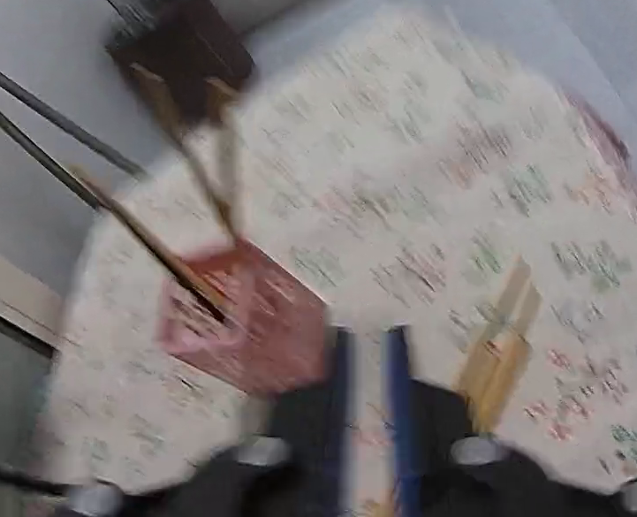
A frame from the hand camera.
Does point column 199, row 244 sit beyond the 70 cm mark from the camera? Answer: No.
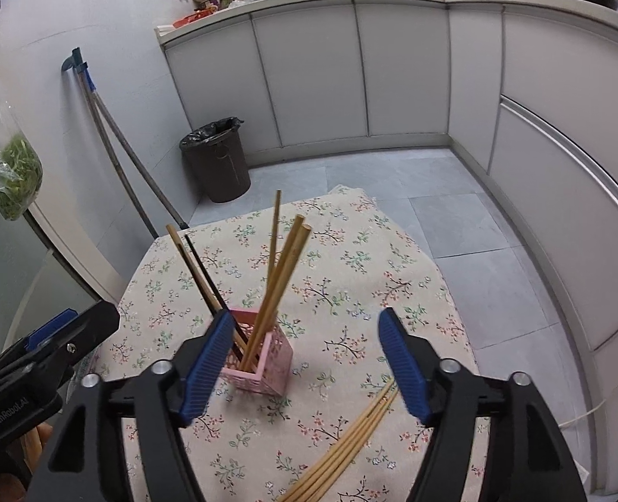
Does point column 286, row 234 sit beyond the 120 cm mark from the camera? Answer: No.
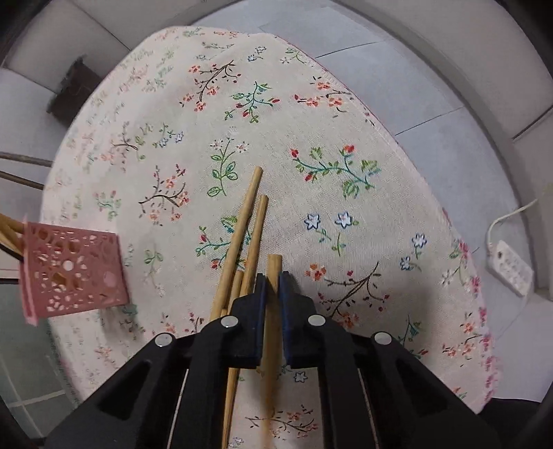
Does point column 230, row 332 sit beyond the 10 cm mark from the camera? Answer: No.
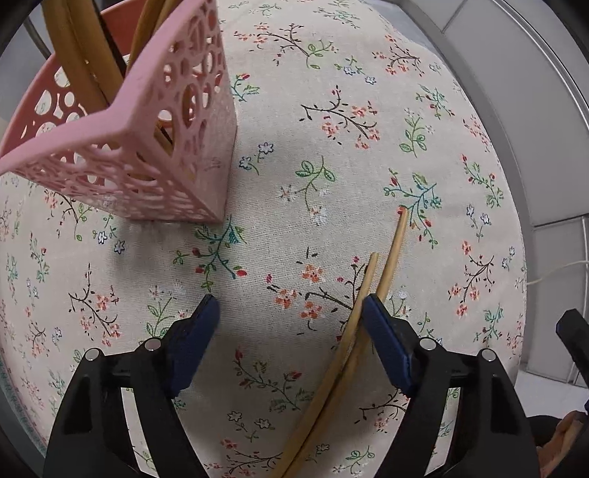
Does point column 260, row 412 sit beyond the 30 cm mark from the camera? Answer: No.
